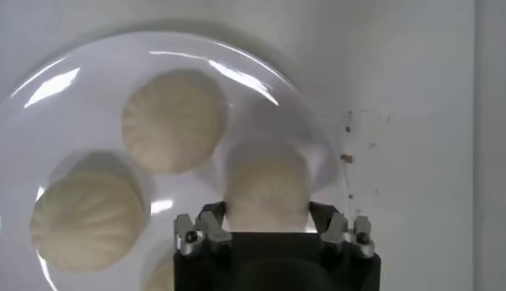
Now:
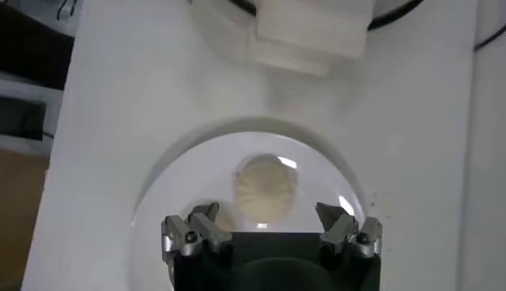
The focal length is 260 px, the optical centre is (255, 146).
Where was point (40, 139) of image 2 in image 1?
out of view
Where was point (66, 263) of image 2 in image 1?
out of view
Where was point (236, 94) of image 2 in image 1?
out of view
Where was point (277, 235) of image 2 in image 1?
on the gripper
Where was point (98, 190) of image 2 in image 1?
out of view
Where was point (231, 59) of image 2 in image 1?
out of view
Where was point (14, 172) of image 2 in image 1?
out of view
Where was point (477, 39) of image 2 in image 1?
out of view
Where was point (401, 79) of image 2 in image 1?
out of view
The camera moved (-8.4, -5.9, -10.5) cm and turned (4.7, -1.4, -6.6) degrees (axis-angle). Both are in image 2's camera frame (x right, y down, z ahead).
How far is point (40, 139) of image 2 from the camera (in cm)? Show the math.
Match in image 1: out of view, so can't triangulate
Depth ≈ 76.7 cm
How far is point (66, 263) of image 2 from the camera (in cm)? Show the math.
Match in image 1: out of view, so can't triangulate
Depth ≈ 30.7 cm
